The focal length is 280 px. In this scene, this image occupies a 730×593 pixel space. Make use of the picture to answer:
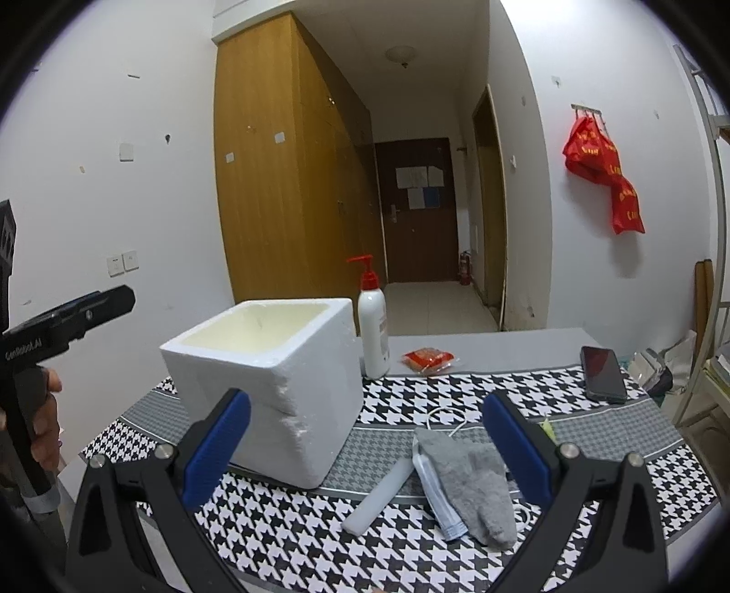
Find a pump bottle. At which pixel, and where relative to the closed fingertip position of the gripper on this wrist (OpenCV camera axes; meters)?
(373, 329), offset (0.011, -0.008, 0.300)

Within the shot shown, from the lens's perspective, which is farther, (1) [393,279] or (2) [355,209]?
(1) [393,279]

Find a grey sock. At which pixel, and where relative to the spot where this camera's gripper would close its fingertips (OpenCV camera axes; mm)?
[475, 479], offset (102, 123, 86)

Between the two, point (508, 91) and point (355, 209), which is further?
point (355, 209)

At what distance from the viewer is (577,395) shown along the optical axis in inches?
12.59

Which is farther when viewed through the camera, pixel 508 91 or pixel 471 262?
pixel 471 262

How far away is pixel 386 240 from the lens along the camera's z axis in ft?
12.728

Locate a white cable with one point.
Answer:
(445, 418)

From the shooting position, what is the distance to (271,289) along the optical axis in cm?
162.6

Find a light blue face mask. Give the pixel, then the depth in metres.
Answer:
[434, 493], 0.205 metres

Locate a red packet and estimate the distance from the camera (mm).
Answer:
[429,358], 455 mm

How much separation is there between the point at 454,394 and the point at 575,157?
123.1 cm

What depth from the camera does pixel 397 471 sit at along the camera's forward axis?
0.262 meters

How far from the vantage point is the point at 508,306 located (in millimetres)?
1940

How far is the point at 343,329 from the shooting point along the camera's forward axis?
32.1cm

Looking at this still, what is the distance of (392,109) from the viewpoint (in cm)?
318.5

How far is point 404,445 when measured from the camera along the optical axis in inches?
12.24

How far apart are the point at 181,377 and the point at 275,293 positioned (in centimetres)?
143.5

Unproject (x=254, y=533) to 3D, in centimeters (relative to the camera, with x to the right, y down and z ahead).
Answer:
(-11.1, 22.1, 19.5)

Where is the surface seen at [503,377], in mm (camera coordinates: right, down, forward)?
(225, 108, 409)

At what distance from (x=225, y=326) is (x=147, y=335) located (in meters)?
1.086

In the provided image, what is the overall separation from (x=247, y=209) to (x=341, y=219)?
31.21 inches

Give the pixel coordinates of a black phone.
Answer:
[602,374]
